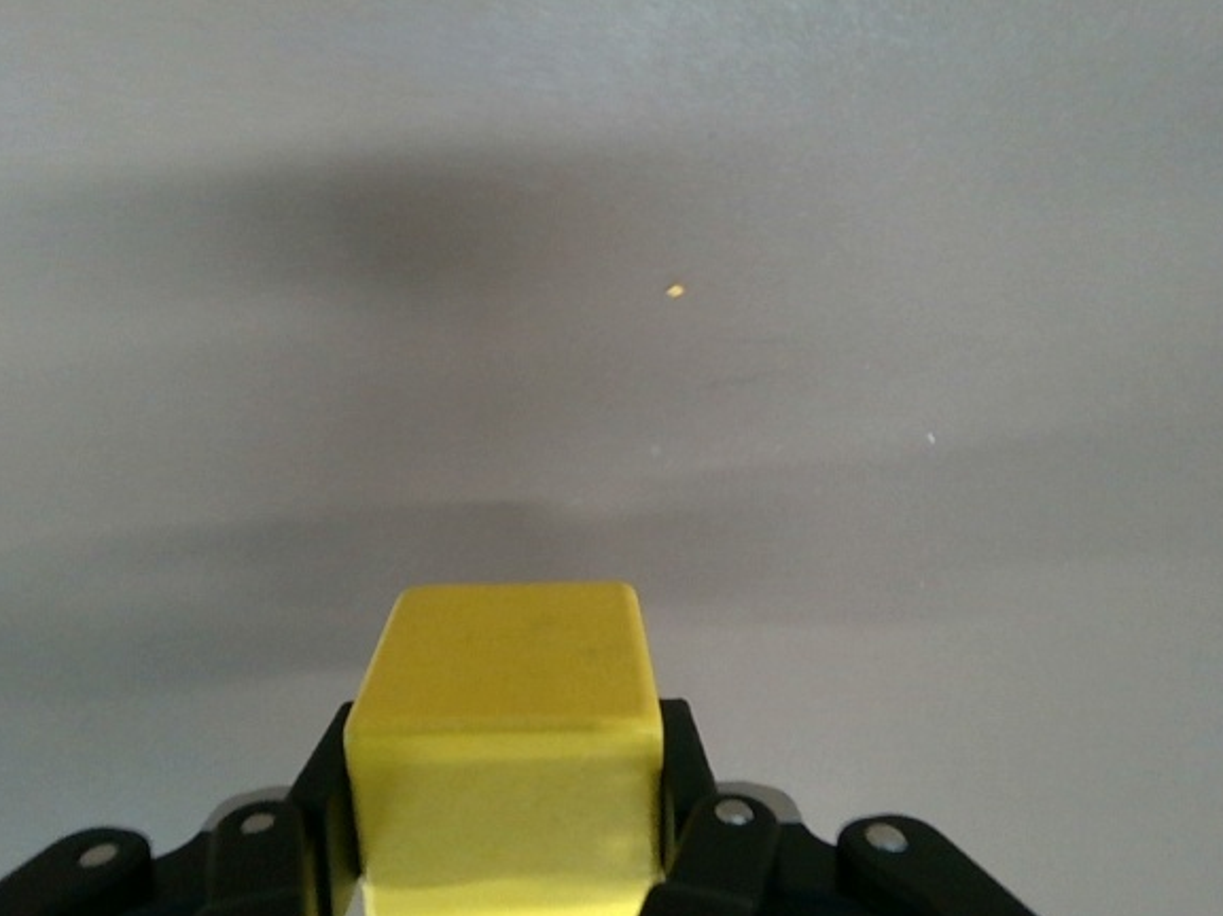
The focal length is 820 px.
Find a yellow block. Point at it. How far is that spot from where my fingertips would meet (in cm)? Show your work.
Where the fingertips would meet: pixel (514, 738), depth ≈ 16.4 cm
Yellow block: pixel (505, 724), depth ≈ 12.6 cm
Forward = object depth − fingertip depth = 12.6 − 16.4 = -3.8 cm
Right of the fingertips ≈ 0.1 cm
Down from the fingertips ≈ -1.6 cm
Total distance = √(forward² + right² + down²) = √((-3.8)² + 0.1² + (-1.6)²) = 4.1 cm
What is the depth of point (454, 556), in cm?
24.1
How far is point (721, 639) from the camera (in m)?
0.25
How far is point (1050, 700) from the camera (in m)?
0.26
